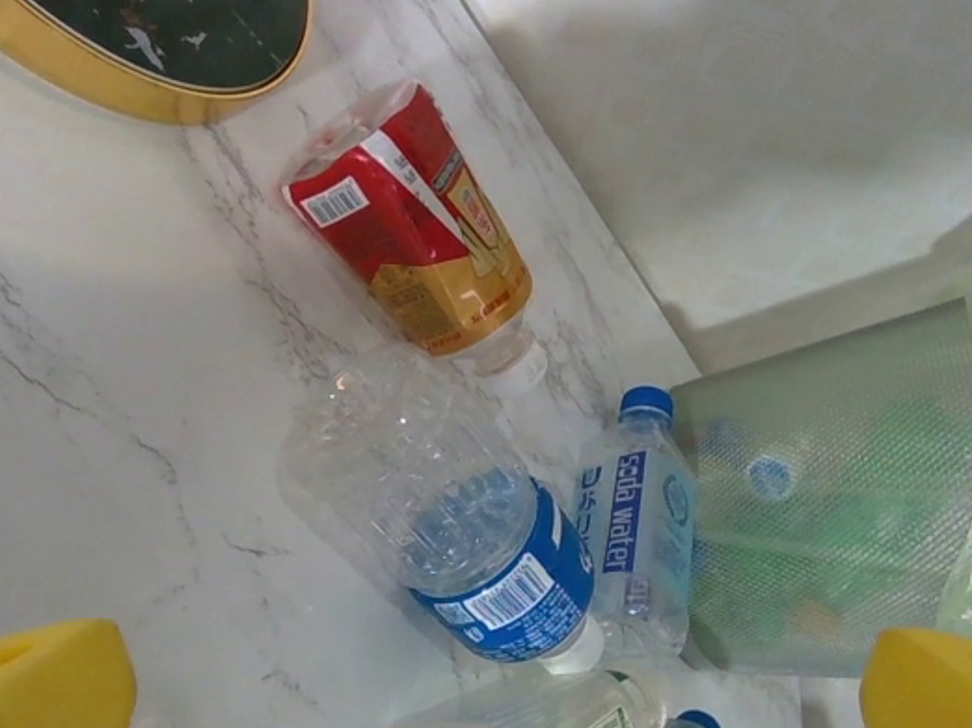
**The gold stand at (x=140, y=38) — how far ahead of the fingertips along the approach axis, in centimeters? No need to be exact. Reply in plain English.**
Along the tool axis, the gold stand at (x=140, y=38) sits beyond the tool tip by 17 cm.

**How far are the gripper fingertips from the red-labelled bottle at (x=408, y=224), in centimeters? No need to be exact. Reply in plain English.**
Distance from the claw tips to the red-labelled bottle at (x=408, y=224) is estimated at 20 cm.

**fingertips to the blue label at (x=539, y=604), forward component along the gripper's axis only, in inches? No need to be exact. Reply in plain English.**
Along the tool axis, the blue label at (x=539, y=604) sits beyond the tool tip by 5 in.

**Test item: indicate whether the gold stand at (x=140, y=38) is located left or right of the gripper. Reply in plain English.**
With the gripper as reference, the gold stand at (x=140, y=38) sits to the left.

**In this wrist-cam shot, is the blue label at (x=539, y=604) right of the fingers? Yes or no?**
yes

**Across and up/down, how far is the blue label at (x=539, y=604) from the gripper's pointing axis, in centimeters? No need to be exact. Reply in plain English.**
The alignment correction needed for the blue label at (x=539, y=604) in gripper coordinates is 1 cm right and 11 cm down.

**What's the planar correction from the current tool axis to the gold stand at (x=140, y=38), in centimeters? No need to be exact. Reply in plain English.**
The alignment correction needed for the gold stand at (x=140, y=38) in the tool frame is 11 cm left and 7 cm up.

